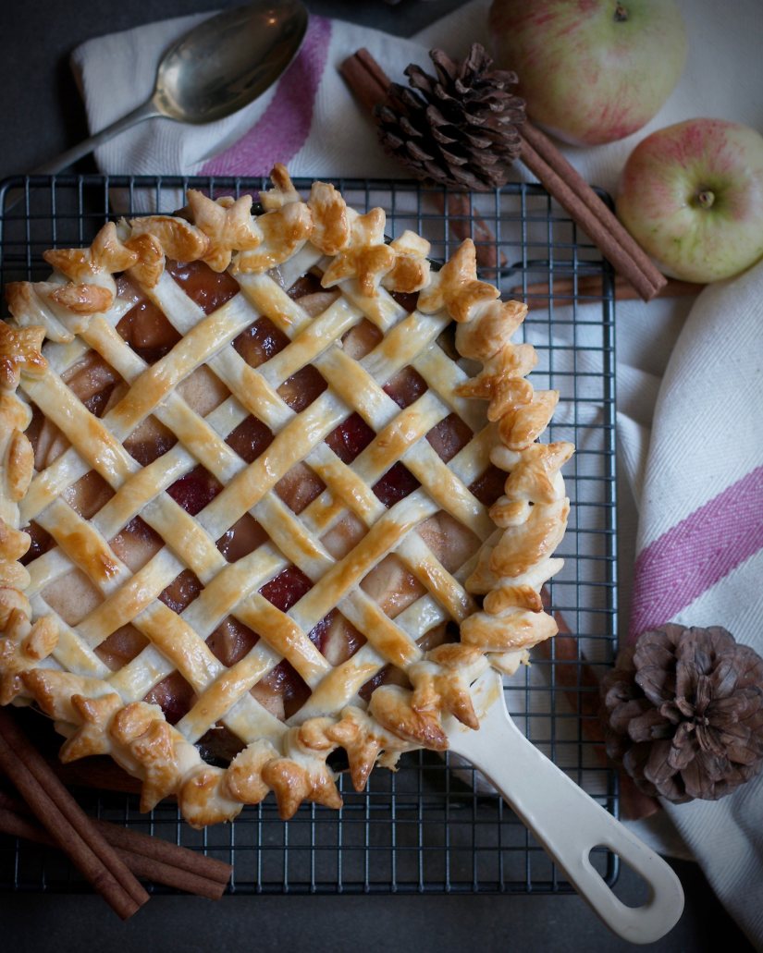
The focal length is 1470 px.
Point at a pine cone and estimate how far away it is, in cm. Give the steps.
Location: (454, 121)
Edge pixels: (375, 114), (517, 130)
Span in the image = √((517 − 375)² + (130 − 114)²) = 143 px
True span ≈ 5.9 cm
Distance from the camera = focal length × true span / span in the image = 1470 × 5.9 / 143 = 60.7 cm
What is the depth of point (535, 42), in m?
0.613
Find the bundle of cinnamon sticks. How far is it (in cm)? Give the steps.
Location: (548, 176)
Edge pixels: (354, 55), (666, 281)
Span in the image = √((666 − 354)² + (281 − 55)²) = 385 px
True span ≈ 16.4 cm
Distance from the camera = focal length × true span / span in the image = 1470 × 16.4 / 385 = 62.6 cm
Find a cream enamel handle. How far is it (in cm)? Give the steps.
Location: (571, 825)
Edge pixels: (454, 723), (670, 928)
Span in the image = √((670 − 454)² + (928 − 723)²) = 298 px
True span ≈ 11.4 cm
Distance from the camera = focal length × true span / span in the image = 1470 × 11.4 / 298 = 56.2 cm
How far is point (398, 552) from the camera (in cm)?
54.8
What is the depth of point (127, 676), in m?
0.537
